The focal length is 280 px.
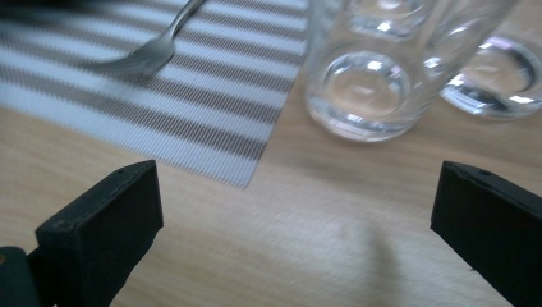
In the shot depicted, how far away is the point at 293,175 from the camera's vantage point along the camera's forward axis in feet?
0.431

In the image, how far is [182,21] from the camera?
0.622ft

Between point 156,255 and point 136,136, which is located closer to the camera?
point 156,255

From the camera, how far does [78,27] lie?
7.50 inches

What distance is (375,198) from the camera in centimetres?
12.5

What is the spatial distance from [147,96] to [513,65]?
0.680ft

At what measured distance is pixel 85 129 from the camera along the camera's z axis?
0.147 m

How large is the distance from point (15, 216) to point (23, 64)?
0.346 feet

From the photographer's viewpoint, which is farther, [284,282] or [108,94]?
[108,94]

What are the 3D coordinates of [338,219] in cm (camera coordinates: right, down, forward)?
(2.9, 2.9, 12.0)

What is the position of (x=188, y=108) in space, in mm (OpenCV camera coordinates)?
(-45, -25, 153)

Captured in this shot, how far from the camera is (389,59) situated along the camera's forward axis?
16.2cm

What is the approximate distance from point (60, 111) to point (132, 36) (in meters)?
0.068

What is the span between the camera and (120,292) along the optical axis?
0.354ft

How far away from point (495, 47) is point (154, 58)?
20.5cm

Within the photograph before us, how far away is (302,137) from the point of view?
0.142 meters

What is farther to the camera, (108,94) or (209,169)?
(108,94)

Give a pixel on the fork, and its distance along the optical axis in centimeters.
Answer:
(151, 51), 17.6 centimeters
